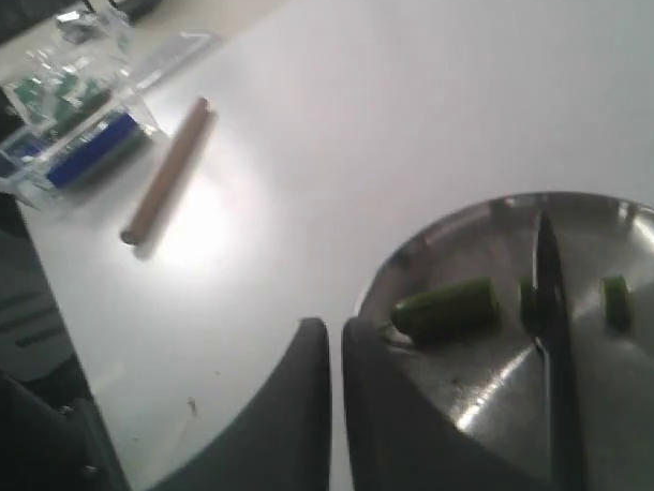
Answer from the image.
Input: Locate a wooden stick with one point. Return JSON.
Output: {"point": [165, 170]}
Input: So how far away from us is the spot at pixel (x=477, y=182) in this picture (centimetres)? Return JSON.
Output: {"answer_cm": 52.1}
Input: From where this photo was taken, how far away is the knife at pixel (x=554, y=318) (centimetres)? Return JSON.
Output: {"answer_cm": 36.8}
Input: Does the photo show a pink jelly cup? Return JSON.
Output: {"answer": false}
